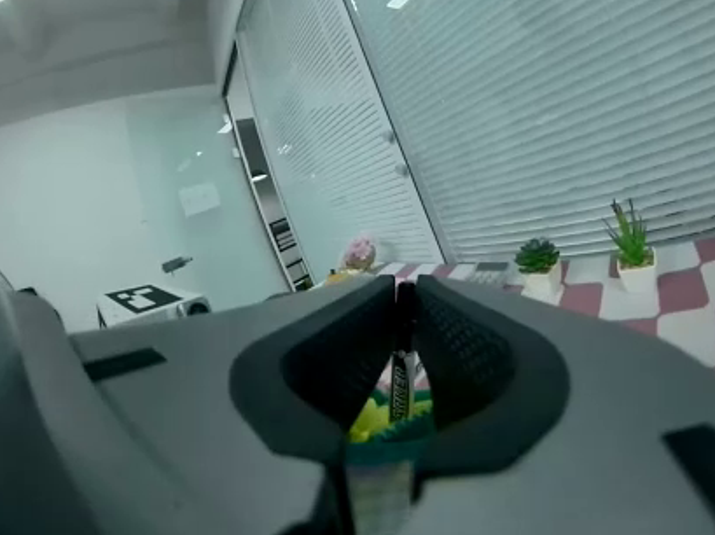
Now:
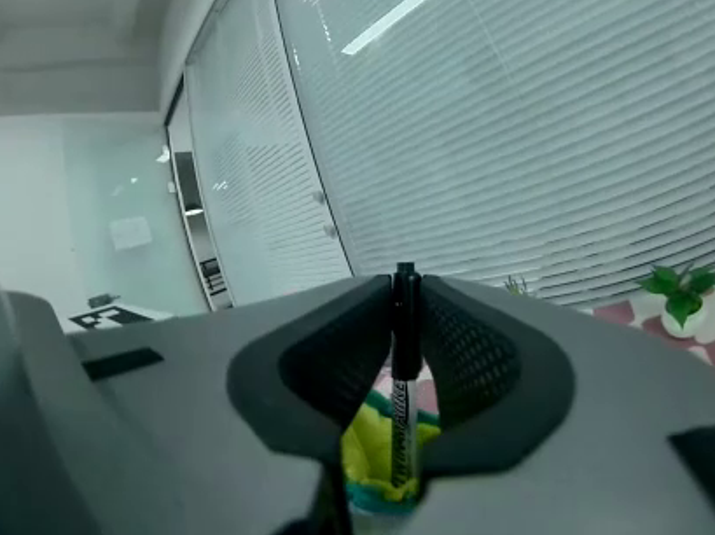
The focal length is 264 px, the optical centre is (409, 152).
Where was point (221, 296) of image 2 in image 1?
[290, 251]
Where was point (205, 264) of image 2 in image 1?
[274, 225]
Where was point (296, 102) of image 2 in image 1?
[357, 41]
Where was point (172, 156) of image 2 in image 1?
[234, 125]
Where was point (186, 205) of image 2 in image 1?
[251, 171]
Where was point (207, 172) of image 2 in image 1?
[270, 136]
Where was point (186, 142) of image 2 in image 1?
[246, 109]
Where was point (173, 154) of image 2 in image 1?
[235, 122]
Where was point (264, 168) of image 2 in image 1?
[328, 116]
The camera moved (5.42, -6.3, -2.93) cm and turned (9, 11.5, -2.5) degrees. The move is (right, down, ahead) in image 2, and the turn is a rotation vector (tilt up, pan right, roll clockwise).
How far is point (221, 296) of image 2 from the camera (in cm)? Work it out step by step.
Match in image 1: (290, 251)
Lens distortion: too large to triangulate
Depth ≈ 189.1 cm
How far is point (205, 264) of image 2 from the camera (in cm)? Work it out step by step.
Match in image 1: (274, 225)
Lens distortion: too large to triangulate
Depth ≈ 190.6 cm
